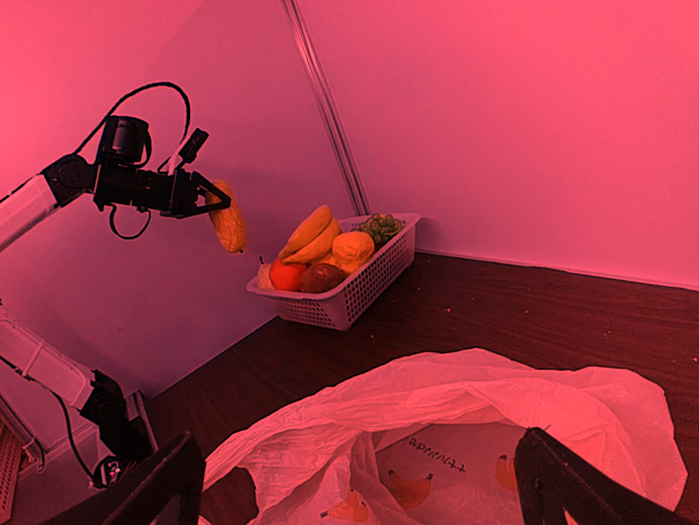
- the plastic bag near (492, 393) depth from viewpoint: 26 centimeters
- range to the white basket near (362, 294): 68 centimeters
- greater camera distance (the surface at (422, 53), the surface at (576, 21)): The surface at (422, 53)
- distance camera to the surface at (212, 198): 54 centimeters
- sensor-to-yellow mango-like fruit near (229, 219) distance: 56 centimeters
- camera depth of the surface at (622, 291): 49 centimeters
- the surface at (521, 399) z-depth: 25 centimeters
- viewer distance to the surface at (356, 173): 97 centimeters
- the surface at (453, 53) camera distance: 60 centimeters
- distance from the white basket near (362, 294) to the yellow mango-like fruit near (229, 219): 27 centimeters
